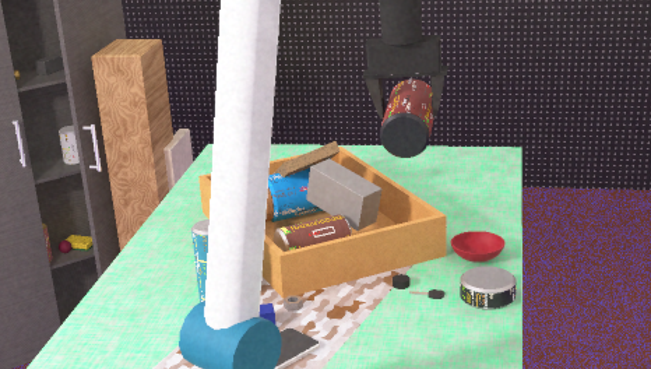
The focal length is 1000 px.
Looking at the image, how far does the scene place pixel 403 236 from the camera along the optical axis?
163.4 centimetres

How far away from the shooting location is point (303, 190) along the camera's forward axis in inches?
71.56

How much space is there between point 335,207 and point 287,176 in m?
0.148

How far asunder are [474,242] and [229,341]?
686mm

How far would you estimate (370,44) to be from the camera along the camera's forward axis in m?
1.322

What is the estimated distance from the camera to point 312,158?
178.4 cm

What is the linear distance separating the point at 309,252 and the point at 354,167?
400mm

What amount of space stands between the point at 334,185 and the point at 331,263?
6.61 inches

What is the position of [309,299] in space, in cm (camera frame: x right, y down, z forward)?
(-2.5, 18.2, 156.6)

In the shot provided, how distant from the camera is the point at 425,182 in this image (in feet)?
6.554

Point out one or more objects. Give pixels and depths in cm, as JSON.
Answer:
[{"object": "bowl", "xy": [478, 245], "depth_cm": 170.2}, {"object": "box", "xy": [308, 160], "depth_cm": 178.3}, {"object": "block", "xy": [344, 193], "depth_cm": 169.2}, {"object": "can", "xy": [488, 288], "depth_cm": 150.0}]

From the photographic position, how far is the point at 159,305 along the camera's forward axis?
1.572 meters

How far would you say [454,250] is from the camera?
5.436ft

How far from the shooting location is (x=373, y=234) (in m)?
1.607

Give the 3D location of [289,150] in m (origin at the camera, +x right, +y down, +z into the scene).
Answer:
(-0.079, -0.076, 2.212)
